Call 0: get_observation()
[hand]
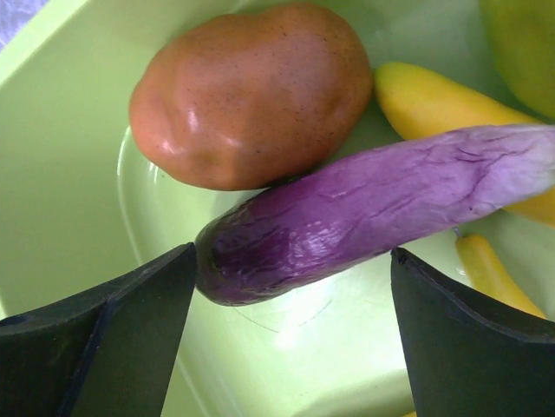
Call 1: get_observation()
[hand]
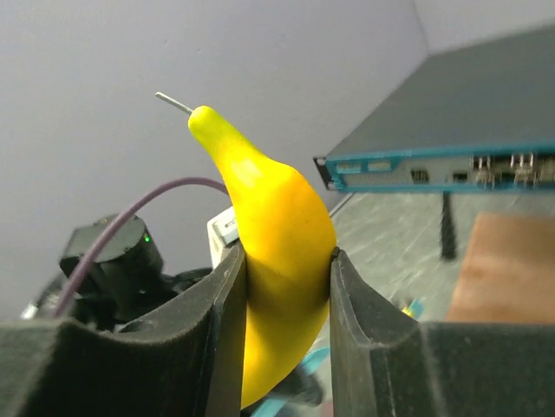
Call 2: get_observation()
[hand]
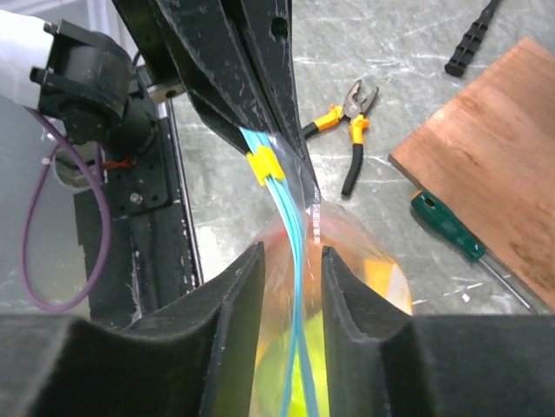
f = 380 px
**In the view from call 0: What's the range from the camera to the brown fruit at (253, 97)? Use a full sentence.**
The camera depth at the brown fruit at (253, 97) is 12.1 centimetres.

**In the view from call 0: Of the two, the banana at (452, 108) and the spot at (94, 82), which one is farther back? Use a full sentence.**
Given the banana at (452, 108) and the spot at (94, 82), the farther one from the lens is the spot at (94, 82).

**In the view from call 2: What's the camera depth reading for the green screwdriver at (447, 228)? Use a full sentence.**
Along the camera's viewing axis, the green screwdriver at (447, 228) is 36.0 centimetres out.

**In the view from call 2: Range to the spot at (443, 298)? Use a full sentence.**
The distance from the camera to the spot at (443, 298) is 36.0 centimetres.

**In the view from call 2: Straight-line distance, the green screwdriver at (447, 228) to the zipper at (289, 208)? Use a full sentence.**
The segment joining the green screwdriver at (447, 228) and the zipper at (289, 208) has a length of 25.6 centimetres.

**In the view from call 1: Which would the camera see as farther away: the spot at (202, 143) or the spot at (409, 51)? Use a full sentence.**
Of the two, the spot at (202, 143) and the spot at (409, 51), the farther is the spot at (409, 51).

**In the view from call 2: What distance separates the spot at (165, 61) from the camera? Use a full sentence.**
The distance between the camera and the spot at (165, 61) comes out to 18.4 centimetres.

